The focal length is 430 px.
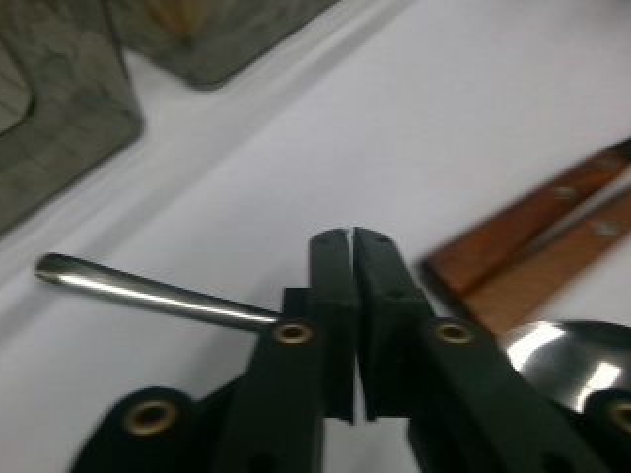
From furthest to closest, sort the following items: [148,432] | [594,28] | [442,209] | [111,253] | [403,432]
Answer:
[594,28], [442,209], [111,253], [403,432], [148,432]

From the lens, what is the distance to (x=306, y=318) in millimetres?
74

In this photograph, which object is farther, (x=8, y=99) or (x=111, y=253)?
(x=8, y=99)

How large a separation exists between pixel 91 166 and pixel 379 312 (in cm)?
12.5

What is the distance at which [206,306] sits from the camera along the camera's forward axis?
129mm

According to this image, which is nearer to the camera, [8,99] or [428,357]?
[428,357]

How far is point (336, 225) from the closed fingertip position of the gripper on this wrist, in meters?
0.037

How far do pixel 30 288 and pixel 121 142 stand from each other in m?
0.060

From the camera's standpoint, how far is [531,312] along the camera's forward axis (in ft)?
0.419

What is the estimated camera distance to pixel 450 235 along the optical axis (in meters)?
0.151

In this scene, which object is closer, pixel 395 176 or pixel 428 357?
pixel 428 357

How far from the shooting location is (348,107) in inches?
7.18

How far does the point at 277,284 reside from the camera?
0.444 ft

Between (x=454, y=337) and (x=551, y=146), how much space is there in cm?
14.4

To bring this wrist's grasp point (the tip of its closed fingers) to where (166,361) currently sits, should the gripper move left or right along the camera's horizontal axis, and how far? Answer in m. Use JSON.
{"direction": "left", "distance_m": 0.050}

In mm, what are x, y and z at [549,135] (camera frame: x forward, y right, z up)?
(183, 100, 43)

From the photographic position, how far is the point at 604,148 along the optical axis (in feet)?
0.548

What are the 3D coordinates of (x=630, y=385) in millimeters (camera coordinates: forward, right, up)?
(91, 67, -32)

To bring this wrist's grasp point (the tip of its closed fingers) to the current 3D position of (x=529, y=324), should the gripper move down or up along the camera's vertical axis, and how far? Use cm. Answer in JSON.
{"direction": "down", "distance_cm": 1.8}

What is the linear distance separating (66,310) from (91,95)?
68 millimetres

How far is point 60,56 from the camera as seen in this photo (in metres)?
0.121

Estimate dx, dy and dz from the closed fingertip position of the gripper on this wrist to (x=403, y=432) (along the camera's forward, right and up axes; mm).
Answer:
(1, 15, -45)

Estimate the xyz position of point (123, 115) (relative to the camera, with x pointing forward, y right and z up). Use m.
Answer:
(0.152, -0.069, 0.043)

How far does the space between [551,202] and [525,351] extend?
0.221ft

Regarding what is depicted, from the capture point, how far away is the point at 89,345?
120 millimetres

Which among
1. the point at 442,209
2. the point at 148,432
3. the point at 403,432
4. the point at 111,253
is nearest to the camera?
the point at 148,432
